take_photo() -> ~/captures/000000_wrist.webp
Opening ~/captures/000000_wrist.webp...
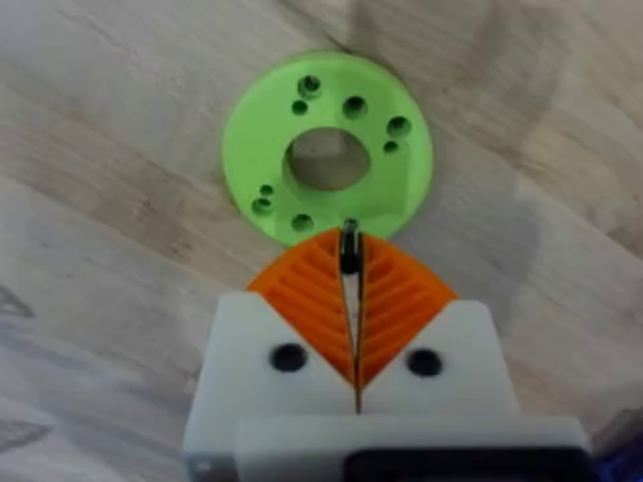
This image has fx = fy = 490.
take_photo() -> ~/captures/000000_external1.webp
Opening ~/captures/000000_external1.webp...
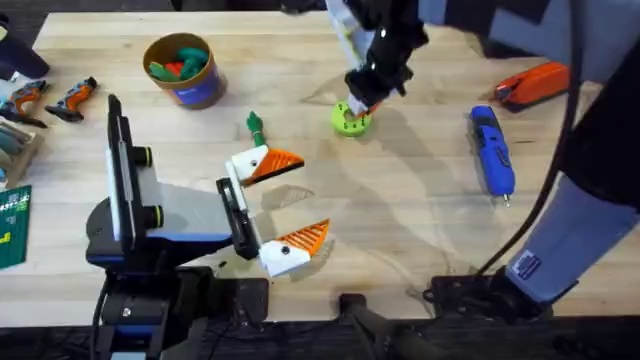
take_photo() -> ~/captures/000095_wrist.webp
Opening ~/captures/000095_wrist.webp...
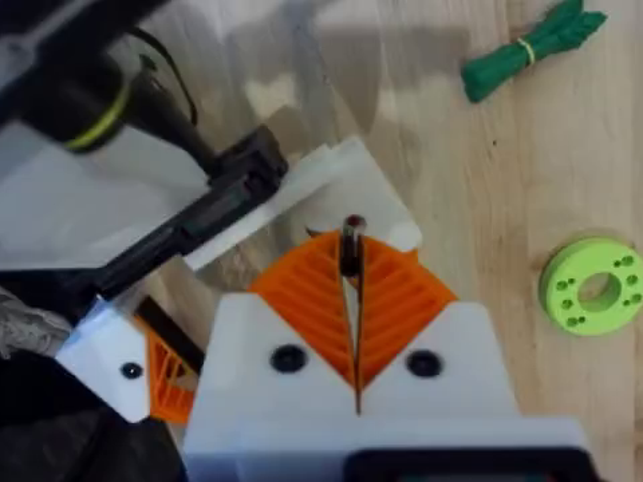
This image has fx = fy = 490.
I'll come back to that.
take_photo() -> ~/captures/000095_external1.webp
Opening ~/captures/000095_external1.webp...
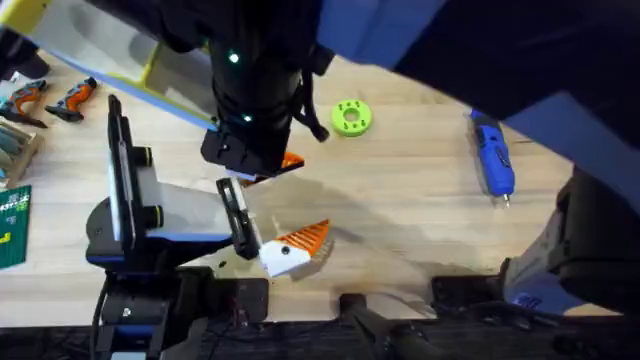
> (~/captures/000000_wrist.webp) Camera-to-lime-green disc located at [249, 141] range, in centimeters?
Around 20.1 centimeters
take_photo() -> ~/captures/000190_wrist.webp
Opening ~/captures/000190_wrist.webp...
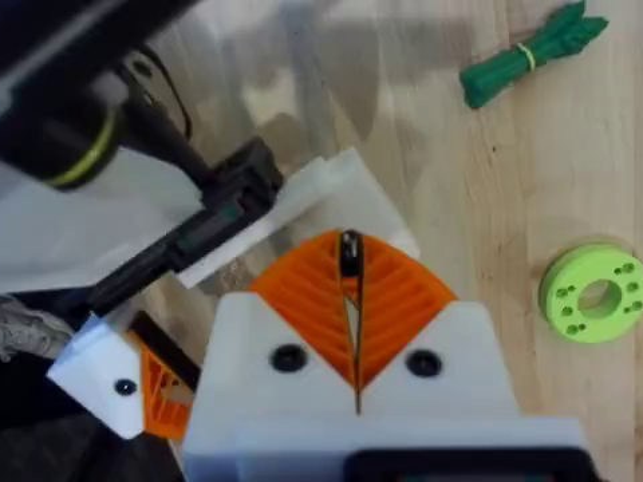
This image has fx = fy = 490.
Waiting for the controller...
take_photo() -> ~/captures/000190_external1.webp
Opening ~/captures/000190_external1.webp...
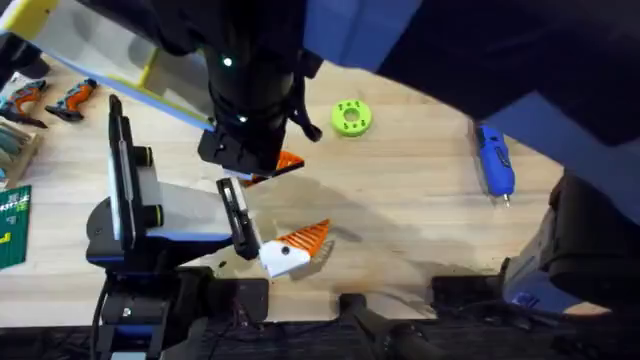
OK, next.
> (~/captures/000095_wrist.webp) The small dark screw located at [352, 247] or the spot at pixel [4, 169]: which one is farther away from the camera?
The small dark screw located at [352, 247]
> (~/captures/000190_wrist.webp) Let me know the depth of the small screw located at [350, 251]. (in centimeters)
Around 18.1 centimeters
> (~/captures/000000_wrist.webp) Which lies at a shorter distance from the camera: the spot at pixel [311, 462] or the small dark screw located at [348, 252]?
The spot at pixel [311, 462]
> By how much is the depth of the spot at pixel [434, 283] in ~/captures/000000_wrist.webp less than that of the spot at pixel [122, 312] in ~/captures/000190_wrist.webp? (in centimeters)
6.7 centimeters
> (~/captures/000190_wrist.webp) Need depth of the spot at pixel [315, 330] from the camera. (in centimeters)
Around 15.3 centimeters
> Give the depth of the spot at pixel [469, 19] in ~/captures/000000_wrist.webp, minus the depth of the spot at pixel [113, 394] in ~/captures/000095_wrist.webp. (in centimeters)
-5.4 centimeters
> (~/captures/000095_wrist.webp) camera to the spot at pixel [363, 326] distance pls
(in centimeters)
Around 15.8 centimeters
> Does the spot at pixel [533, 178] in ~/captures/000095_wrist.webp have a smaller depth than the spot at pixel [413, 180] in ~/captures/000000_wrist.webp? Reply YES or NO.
NO
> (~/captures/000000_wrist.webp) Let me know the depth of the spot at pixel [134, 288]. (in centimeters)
Around 27.1 centimeters
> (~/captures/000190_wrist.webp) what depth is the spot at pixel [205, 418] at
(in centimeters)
Around 12.2 centimeters
